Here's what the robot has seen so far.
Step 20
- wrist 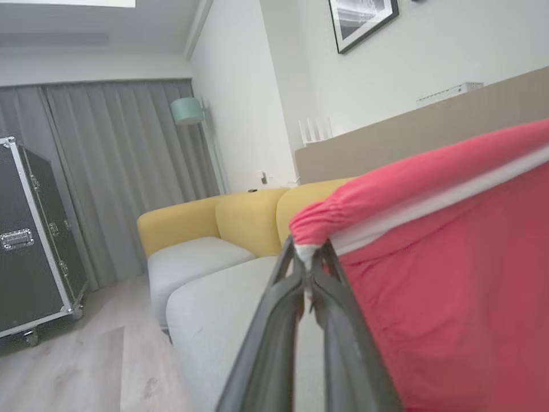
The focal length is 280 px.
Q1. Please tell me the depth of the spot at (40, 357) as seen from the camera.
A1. From the lens, the spot at (40, 357) is about 1.64m away.

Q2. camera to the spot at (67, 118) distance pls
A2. The camera depth at the spot at (67, 118) is 2.82m.

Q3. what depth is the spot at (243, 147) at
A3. Along the camera's viewing axis, the spot at (243, 147) is 2.43m out.

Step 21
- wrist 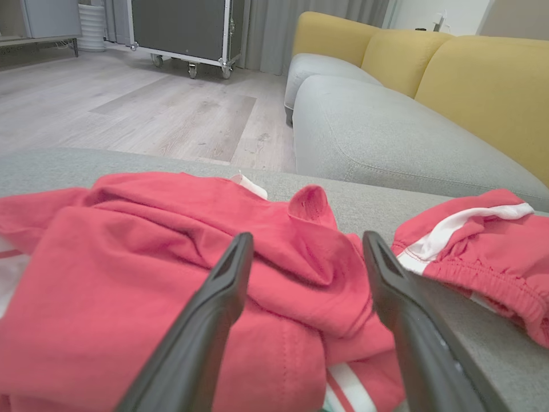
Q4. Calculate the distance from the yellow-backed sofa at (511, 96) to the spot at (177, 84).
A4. A string stretched from the yellow-backed sofa at (511, 96) to the spot at (177, 84) would measure 1.96m.

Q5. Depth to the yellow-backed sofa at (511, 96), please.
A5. From the look of it, the yellow-backed sofa at (511, 96) is 0.79m from the camera.

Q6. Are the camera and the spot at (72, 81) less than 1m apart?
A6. Nope.

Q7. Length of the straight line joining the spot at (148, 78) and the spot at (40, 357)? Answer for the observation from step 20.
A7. Taking depth into account, the spot at (148, 78) and the spot at (40, 357) are 2.60m apart.

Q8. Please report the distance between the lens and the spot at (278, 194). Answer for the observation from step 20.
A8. The depth of the spot at (278, 194) is 1.56m.

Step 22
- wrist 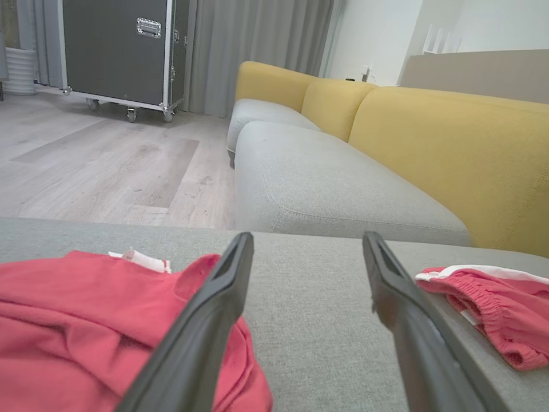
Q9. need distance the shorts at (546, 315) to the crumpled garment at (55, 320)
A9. The shorts at (546, 315) and the crumpled garment at (55, 320) are 0.37m apart.

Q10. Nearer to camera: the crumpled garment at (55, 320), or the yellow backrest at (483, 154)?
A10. Looking at the crumpled garment at (55, 320) and the yellow backrest at (483, 154), what sits nearer the lens is the crumpled garment.

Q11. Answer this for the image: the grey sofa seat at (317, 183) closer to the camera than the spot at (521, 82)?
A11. Yep.

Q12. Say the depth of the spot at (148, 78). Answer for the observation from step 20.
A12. Seen from the camera, the spot at (148, 78) lies at a depth of 3.05m.

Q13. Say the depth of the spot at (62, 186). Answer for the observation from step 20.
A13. The spot at (62, 186) sits 2.78m from the camera.

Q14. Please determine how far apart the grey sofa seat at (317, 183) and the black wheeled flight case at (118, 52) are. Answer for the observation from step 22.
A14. Taking depth into account, the grey sofa seat at (317, 183) and the black wheeled flight case at (118, 52) are 2.12m apart.

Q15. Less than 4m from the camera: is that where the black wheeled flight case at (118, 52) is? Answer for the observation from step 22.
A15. Yep.

